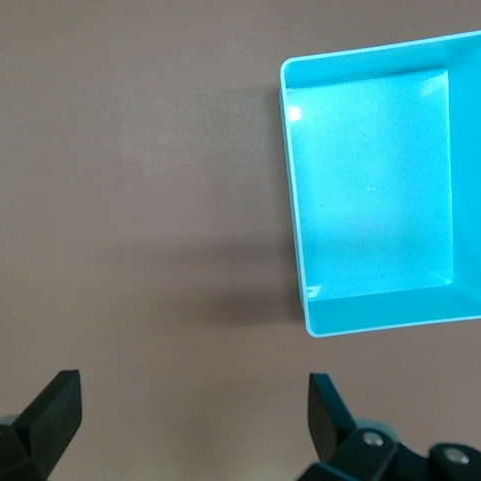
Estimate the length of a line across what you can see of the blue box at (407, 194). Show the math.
Real span ≈ 31.6 cm
Endpoints: (392, 45), (420, 323)
Span in pixels = √((420 − 392)² + (323 − 45)²) = 279 px
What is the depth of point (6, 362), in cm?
59.6
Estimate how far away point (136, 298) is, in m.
0.570
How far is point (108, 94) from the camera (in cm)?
52.0
